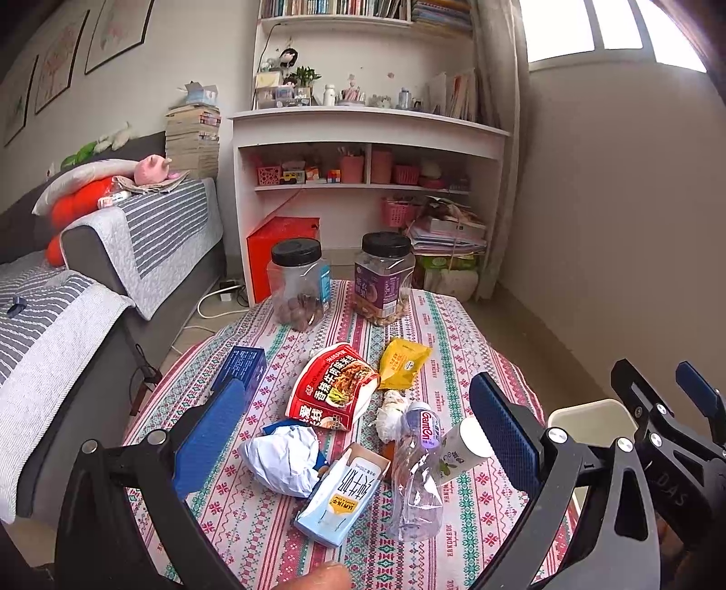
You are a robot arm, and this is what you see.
camera range to the matt paper carton near x=338, y=499: 24 cm
depth at the spot at x=293, y=318: 54 cm
farther from viewpoint the woven patterned tablecloth near x=458, y=327 vs the spot at x=250, y=228: The spot at x=250, y=228
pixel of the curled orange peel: Not in view
the spot at x=375, y=94 distance from lens: 106 cm
